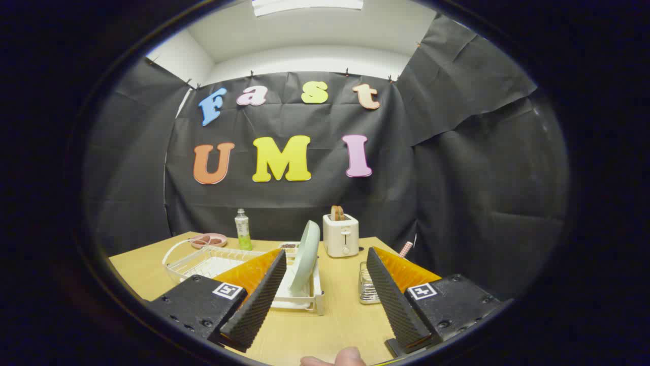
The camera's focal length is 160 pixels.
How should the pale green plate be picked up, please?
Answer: Pinch it gently by the rim and lift straight up.
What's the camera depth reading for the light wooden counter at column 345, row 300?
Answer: About 11.4 inches
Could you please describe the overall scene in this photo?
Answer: A light wooden table stands in front of black cloth hung around the walls, with large colourful letters reading "Fast UMI" on it. On the table are a white dish rack with a pale green plate, a white toaster with bread in it, a bottle and a few other items. Two gripper jaws reach in from the near side, and some human fingertips show at the bottom edge.
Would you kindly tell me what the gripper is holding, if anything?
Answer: The gripper's jaws are open and do not appear to be holding anything.
